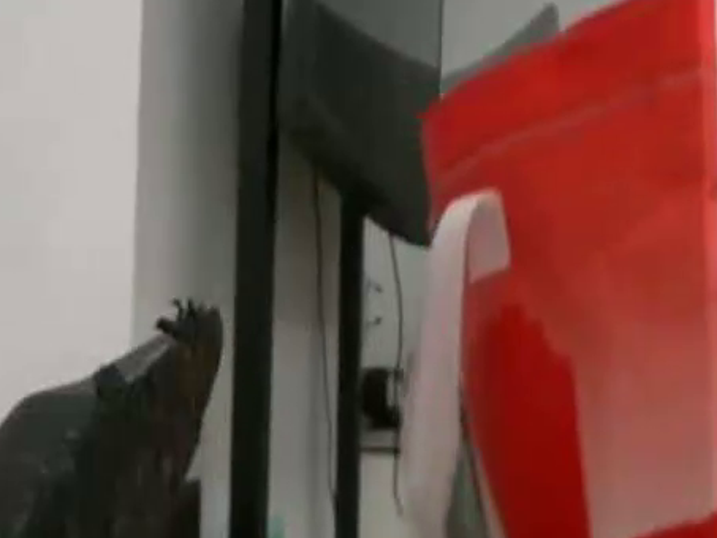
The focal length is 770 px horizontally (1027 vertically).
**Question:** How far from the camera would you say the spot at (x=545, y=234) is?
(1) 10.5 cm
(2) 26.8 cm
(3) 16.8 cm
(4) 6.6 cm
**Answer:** 2

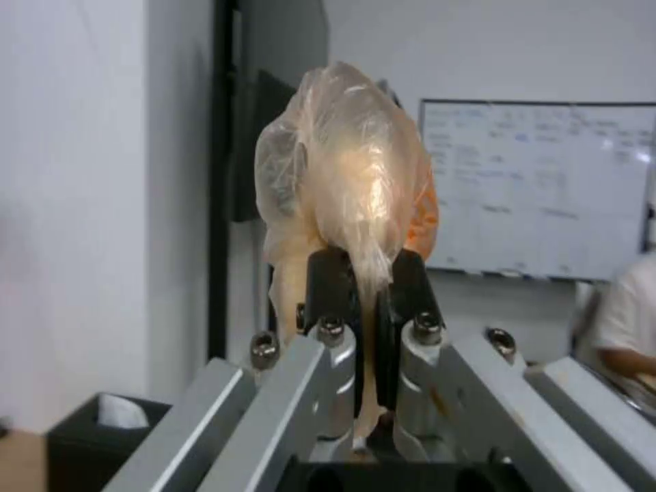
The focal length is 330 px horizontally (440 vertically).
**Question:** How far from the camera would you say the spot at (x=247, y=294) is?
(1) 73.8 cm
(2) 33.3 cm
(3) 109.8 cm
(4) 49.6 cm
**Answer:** 3

